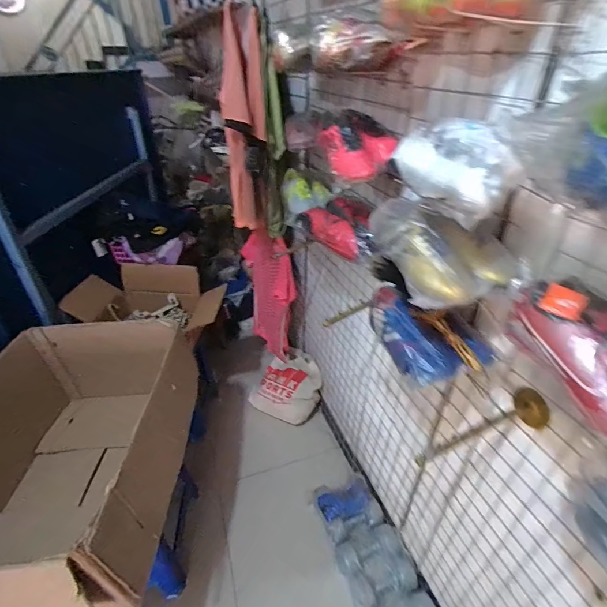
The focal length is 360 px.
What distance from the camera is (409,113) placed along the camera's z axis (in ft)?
2.713

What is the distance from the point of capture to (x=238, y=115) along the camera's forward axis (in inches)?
45.26

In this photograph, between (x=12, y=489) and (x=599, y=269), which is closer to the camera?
(x=599, y=269)

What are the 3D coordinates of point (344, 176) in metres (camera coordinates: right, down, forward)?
(0.092, -0.289, 0.807)

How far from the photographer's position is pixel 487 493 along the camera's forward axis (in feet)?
2.768

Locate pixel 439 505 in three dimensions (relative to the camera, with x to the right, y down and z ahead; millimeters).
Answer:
(397, 590, 1047)

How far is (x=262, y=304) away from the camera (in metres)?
2.004

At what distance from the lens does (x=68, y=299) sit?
146.5 centimetres

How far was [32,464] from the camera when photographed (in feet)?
3.795

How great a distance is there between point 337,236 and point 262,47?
2.184 ft

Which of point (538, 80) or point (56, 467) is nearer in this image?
point (538, 80)

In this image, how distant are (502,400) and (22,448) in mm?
1417

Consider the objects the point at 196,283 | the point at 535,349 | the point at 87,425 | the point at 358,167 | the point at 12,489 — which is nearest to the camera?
the point at 535,349

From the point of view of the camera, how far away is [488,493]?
2.754 feet

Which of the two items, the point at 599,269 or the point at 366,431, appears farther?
the point at 366,431

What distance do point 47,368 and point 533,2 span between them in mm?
1564

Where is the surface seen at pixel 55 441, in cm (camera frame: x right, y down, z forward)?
(-87.0, 48.4, 125.4)

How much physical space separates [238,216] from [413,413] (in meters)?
0.974

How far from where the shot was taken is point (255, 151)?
1266mm

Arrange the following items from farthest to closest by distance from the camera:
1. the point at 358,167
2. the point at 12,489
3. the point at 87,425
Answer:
the point at 87,425 > the point at 12,489 > the point at 358,167

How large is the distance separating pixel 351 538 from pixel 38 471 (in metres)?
1.096

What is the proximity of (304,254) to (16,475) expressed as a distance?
130.9cm

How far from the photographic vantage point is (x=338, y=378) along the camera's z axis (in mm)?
1576
